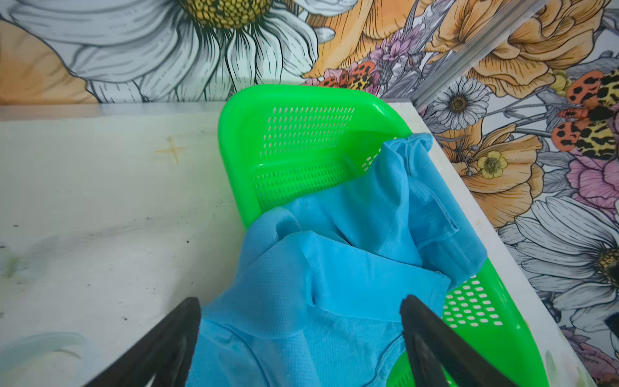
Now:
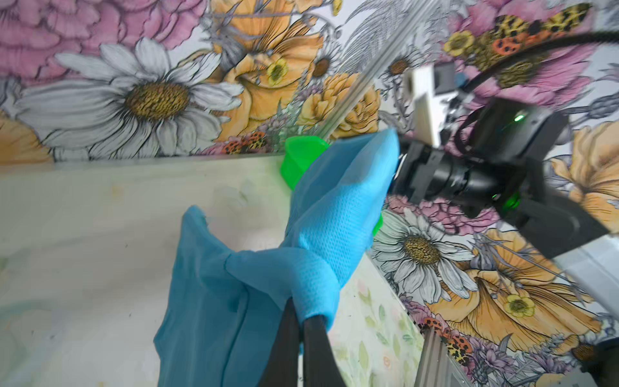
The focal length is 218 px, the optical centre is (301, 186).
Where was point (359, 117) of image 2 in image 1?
[547, 30]
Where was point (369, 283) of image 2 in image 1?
[526, 313]
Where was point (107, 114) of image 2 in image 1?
[151, 18]
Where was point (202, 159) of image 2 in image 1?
hidden
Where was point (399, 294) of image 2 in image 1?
[560, 327]
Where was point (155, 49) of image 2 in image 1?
out of view
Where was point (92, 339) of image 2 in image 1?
out of view
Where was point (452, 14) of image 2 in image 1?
out of view
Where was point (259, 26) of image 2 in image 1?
out of view
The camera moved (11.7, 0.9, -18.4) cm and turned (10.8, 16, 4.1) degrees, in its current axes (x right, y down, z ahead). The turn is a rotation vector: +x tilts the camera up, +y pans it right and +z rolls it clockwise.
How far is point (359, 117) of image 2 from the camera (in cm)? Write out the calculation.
Same point in image 1: (547, 30)
Lens distortion: small, but non-square pixels can throw off triangulation
Estimated depth ≈ 77.6 cm
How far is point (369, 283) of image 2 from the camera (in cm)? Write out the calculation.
Same point in image 1: (526, 313)
Lens distortion: small, but non-square pixels can throw off triangulation
Estimated depth ≈ 65.7 cm
